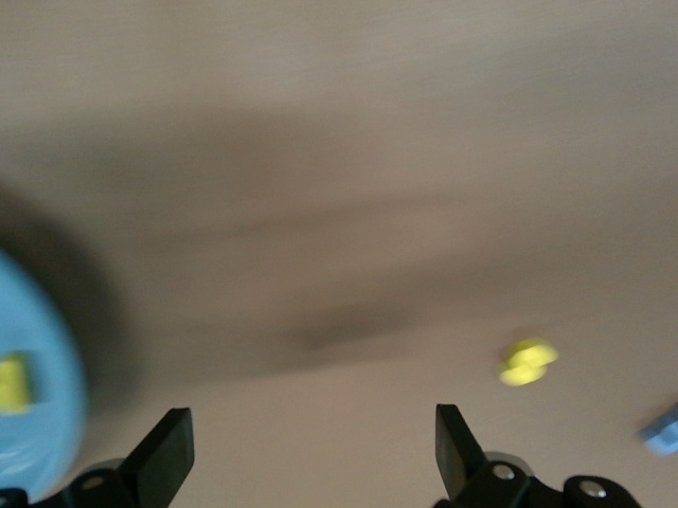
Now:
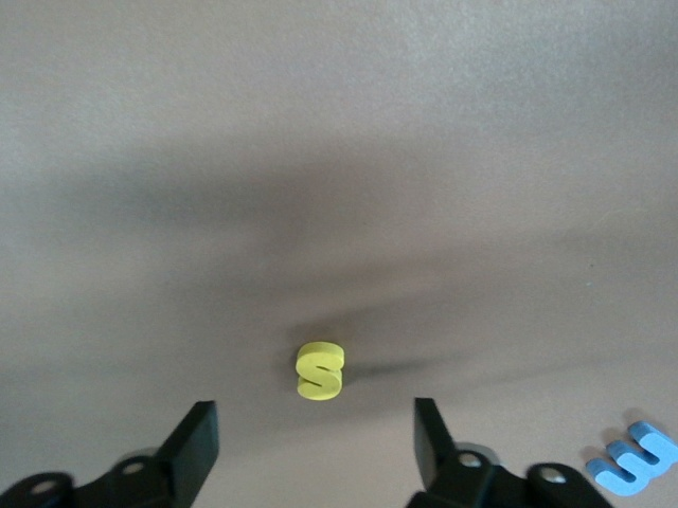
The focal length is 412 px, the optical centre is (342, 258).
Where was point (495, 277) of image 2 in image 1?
[610, 292]
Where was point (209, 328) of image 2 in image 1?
[389, 325]
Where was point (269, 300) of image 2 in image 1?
[443, 303]
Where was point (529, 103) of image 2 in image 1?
[664, 170]
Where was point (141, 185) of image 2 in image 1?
[366, 210]
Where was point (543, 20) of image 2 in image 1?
out of view
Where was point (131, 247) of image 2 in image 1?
[344, 258]
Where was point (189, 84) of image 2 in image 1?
[425, 136]
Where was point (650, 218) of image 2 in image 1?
out of view
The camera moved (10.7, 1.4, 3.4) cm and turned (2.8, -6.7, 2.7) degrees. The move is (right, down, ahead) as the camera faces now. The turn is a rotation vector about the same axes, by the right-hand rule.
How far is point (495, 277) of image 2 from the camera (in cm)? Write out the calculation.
Same point in image 1: (610, 292)
Lens distortion: small
With the camera's turn undone = (610, 292) rotated by (-2.8, 6.7, -2.7) degrees = (688, 301)
Shift in x = 688 - 495 = 193 px
Pixels from centre = 688 - 342 = 346 px
Depth = (focal length · move right - pixels from centre · move ahead) / shift = (412 · 10.7 - 346 · 3.4) / 193 = (4408.4 - 1176.4) / 193 = 3232 / 193 = 16.7 cm
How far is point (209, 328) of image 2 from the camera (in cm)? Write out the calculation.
Same point in image 1: (389, 325)
Lens distortion: small
With the camera's turn undone = (389, 325) rotated by (-2.8, 6.7, -2.7) degrees = (443, 344)
Shift in x = 443 - 209 = 234 px
Pixels from centre = 443 - 342 = 101 px
Depth = (focal length · move right - pixels from centre · move ahead) / shift = (412 · 10.7 - 101 · 3.4) / 234 = (4408.4 - 343.4) / 234 = 4065 / 234 = 17.4 cm
